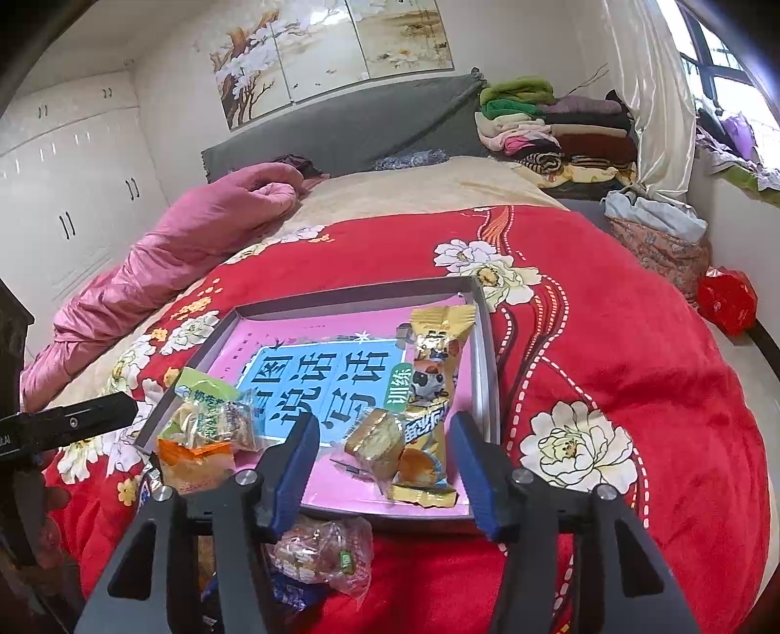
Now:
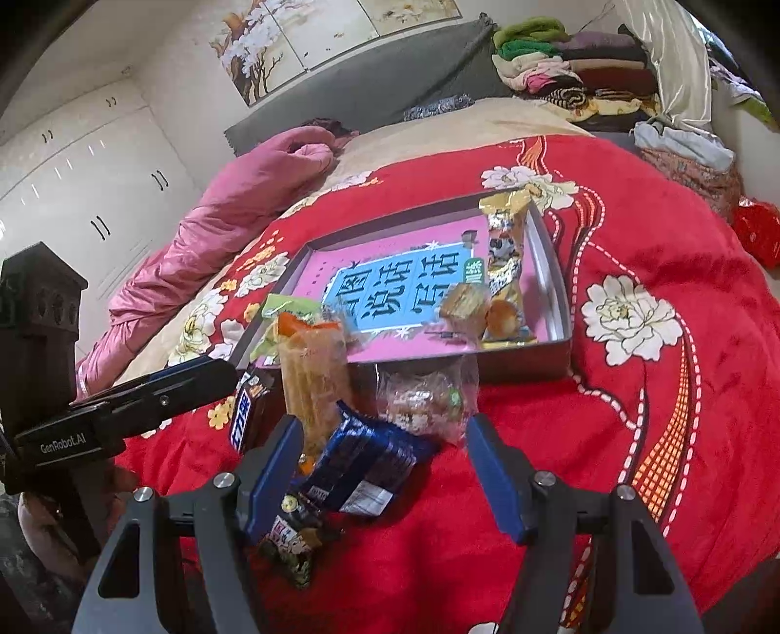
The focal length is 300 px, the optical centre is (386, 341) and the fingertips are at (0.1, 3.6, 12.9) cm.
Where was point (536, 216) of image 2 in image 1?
[485, 320]
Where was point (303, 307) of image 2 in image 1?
[216, 391]
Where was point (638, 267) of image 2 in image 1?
[597, 388]
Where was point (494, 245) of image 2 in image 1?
[417, 381]
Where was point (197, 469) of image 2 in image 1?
[109, 539]
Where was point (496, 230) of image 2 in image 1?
[423, 360]
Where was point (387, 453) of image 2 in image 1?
[272, 599]
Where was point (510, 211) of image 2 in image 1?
[446, 336]
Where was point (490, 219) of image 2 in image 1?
[419, 344]
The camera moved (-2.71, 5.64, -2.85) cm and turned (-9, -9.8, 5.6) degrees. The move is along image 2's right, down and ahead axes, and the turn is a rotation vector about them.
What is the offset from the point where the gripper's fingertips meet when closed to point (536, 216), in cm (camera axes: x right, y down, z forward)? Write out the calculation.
Same point in image 1: (485, 320)
Lens distortion: too large to triangulate
Depth by eye ≈ 23.5 cm
Right of the camera ≈ 13.9 cm
Down from the camera ≈ -11.5 cm
From the fingertips = (right, down, depth) - fingertips = (13.9, -11.5, 23.5) - (0.1, 3.6, 12.9) = (13.8, -15.1, 10.6) cm
Would the fingertips close on that exact spot? no
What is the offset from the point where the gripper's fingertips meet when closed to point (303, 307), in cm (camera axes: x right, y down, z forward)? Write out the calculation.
Same point in image 1: (216, 391)
Lens distortion: too large to triangulate
Depth by eye ≈ 31.4 cm
Right of the camera ≈ -8.9 cm
Down from the camera ≈ -3.6 cm
From the fingertips = (right, down, depth) - fingertips = (-8.9, -3.6, 31.4) - (0.1, 3.6, 12.9) = (-9.0, -7.2, 18.5) cm
Would the fingertips close on that exact spot? no
